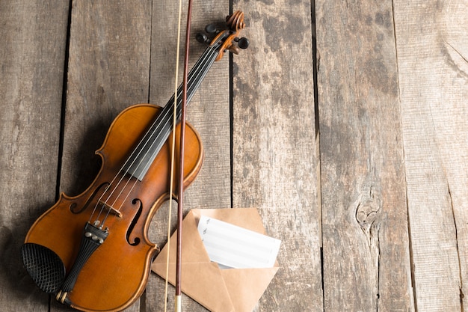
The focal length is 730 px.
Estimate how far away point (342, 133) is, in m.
1.34
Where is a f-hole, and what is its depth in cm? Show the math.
Position in the image: (134, 223)
Opposite edges: (131, 245), (137, 199)
Apparent span = √((137 − 131)² + (245 − 199)²) = 46 px
Real span ≈ 7.6 cm
Depth = focal length × real span / apparent span = 730 × 7.6 / 46 = 120.6 cm
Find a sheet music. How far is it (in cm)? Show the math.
Position in the image: (237, 245)
Opposite edges: (198, 232), (275, 258)
Apparent span = √((275 − 198)² + (258 − 232)²) = 81 px
Real span ≈ 14.5 cm
Depth = focal length × real span / apparent span = 730 × 14.5 / 81 = 130.7 cm
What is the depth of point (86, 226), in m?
1.16
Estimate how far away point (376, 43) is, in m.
1.37
